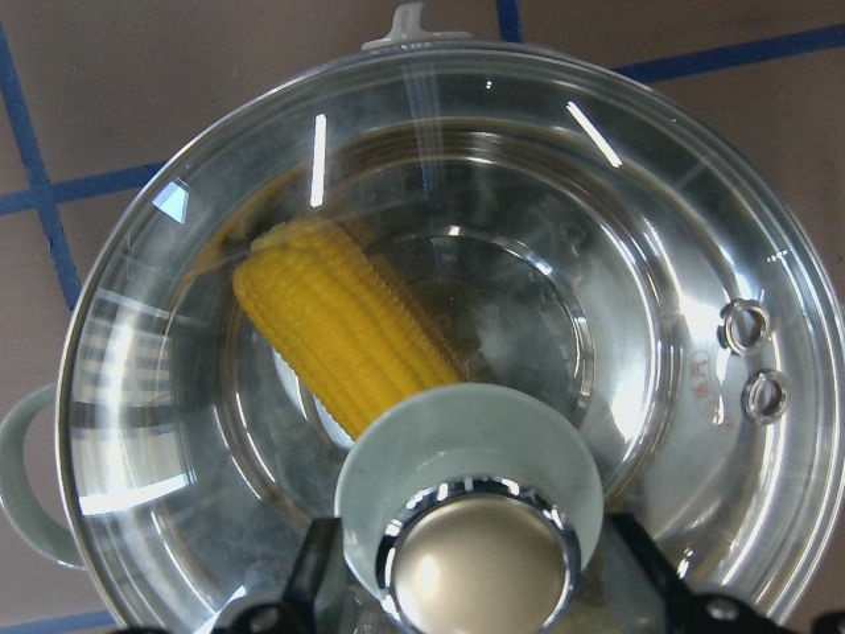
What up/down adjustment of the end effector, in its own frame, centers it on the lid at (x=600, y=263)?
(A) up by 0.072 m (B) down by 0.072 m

A

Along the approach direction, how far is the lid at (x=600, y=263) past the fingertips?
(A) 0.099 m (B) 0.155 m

A

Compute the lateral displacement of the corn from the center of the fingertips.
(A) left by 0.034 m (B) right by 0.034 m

A

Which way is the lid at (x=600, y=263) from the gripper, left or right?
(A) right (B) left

A

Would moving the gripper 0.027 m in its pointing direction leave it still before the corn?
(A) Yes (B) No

A

